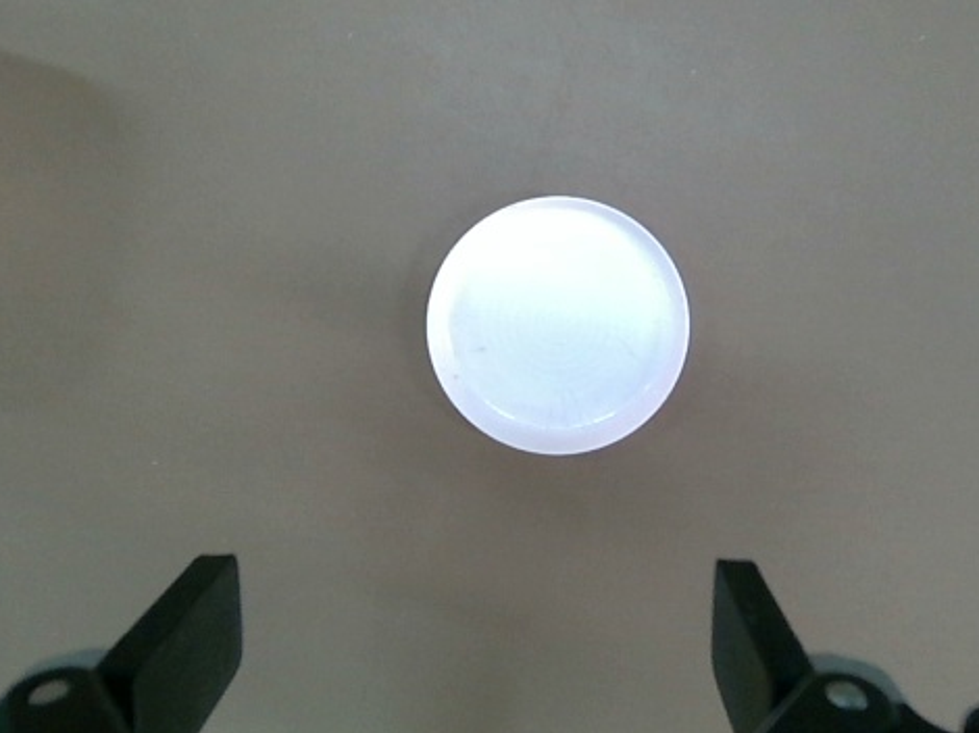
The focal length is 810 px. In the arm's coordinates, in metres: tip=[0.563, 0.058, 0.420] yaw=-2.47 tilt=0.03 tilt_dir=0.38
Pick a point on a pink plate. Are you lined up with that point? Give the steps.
Pink plate: at (555, 321)
Spot straight below the gripper: (532, 305)
Error right in the image: about 0.016 m
Error up in the image: about -0.012 m
Image right, in the arm's axes = (cos(yaw), sin(yaw)) = (cos(-2.47), sin(-2.47)) = (-0.783, -0.622)
Image up, in the arm's axes = (-sin(yaw), cos(yaw)) = (0.622, -0.783)
Move = error right * image right + error up * image up = 0.016 * (-0.783, -0.622) + (-0.012) * (0.622, -0.783) = (-0.020, -0.001) m
New position = tip + move = (0.563, 0.058) + (-0.020, -0.001) = (0.543, 0.057) m
Length of the move = sqrt((-0.020)^2 + (-0.001)^2) = 0.02002 m
Lined up (within 0.02 m)? 0.02002 >= 0.02, so no
